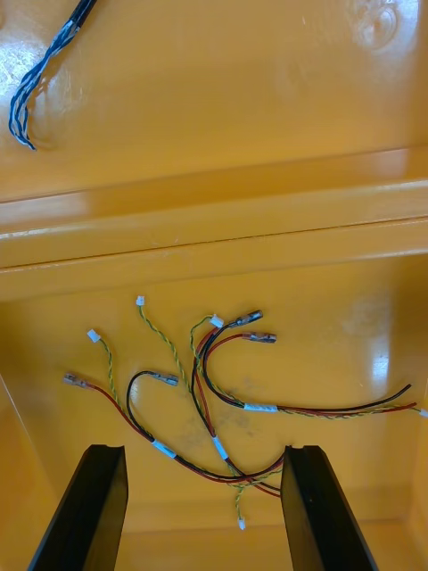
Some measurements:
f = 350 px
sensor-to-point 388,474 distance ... 11.1 in
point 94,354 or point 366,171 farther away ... Point 94,354
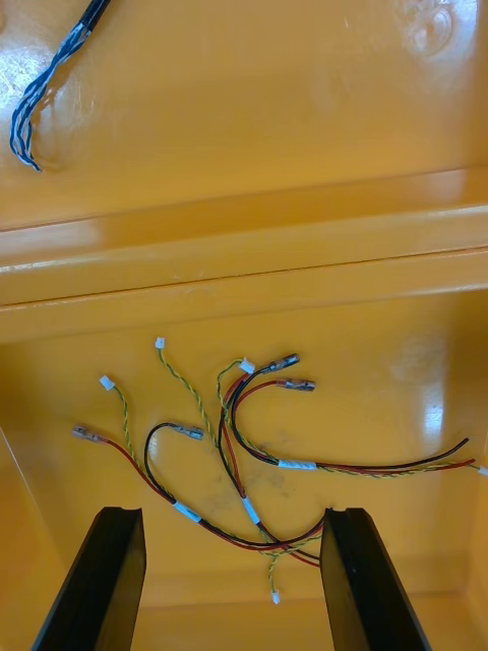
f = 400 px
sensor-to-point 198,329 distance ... 8.6 in
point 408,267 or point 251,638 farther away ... Point 251,638
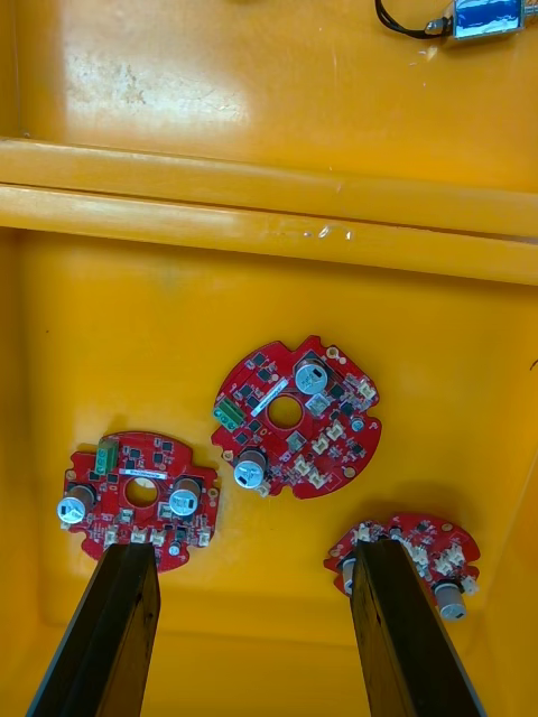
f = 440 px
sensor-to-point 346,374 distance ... 9.3 in
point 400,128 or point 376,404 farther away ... Point 376,404
